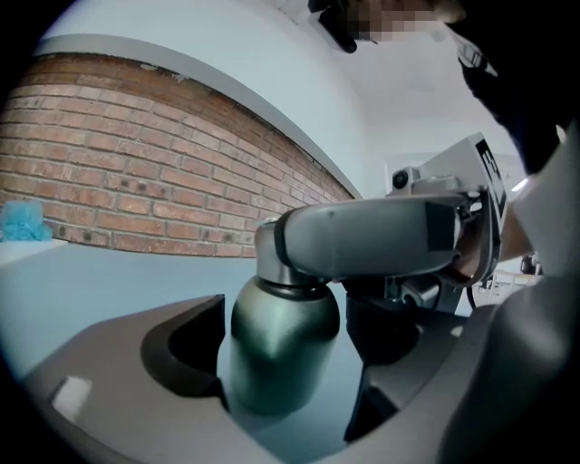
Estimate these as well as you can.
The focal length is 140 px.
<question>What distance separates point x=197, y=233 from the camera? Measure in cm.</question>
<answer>Approximately 43.2 centimeters.</answer>
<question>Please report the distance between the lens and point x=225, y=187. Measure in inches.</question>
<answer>It's 19.3 inches away.</answer>
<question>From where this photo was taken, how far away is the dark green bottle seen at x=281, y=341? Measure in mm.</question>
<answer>Roughly 76 millimeters from the viewpoint.</answer>
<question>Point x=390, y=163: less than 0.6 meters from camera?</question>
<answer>No</answer>
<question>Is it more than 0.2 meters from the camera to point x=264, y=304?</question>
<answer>No</answer>
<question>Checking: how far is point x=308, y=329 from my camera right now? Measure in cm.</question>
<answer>It's roughly 7.9 centimeters from the lens.</answer>
